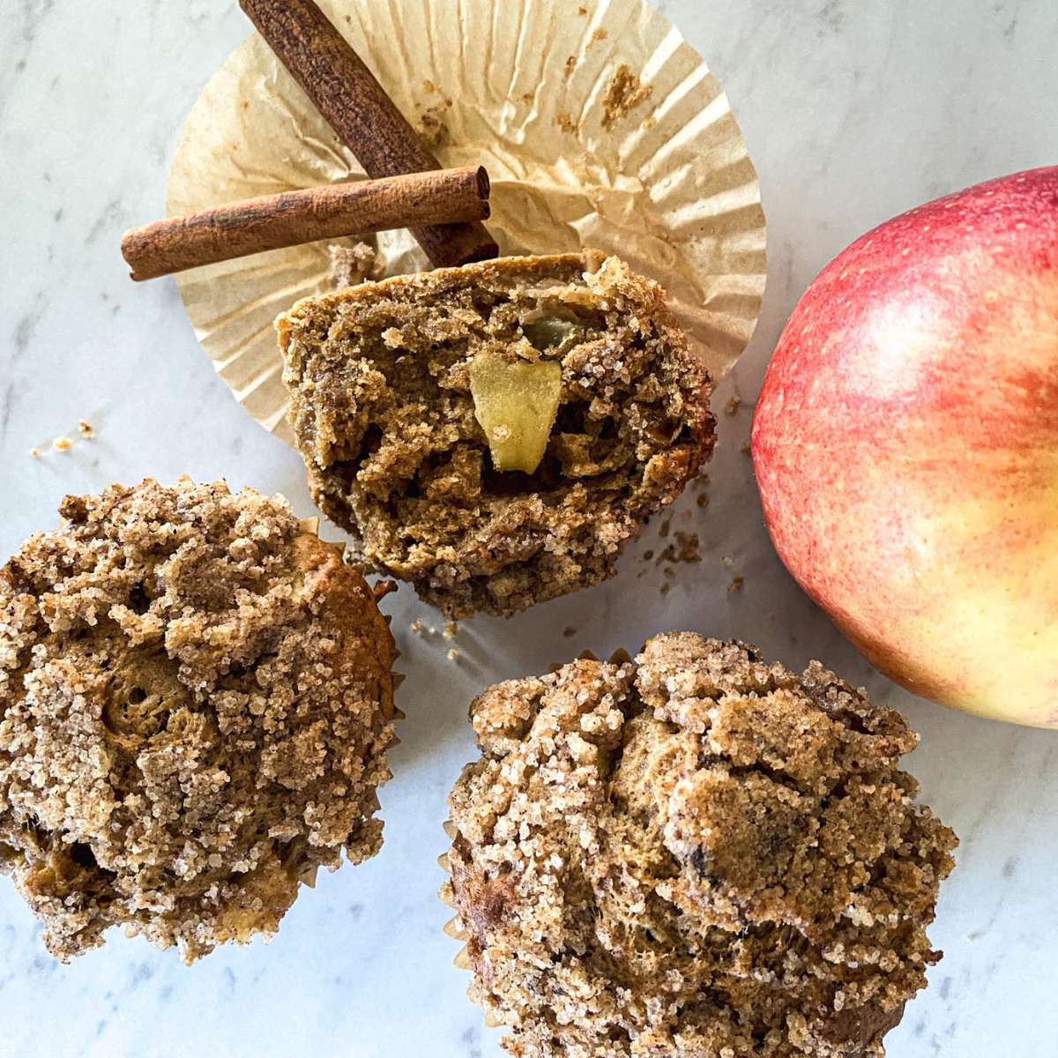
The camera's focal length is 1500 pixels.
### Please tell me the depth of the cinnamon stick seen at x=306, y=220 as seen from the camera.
10.8 inches

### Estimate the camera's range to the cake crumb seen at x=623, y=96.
11.1 inches

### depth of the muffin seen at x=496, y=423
10.2 inches

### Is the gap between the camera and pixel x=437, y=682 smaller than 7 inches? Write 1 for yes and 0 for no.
0

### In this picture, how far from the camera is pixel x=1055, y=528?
9.2 inches

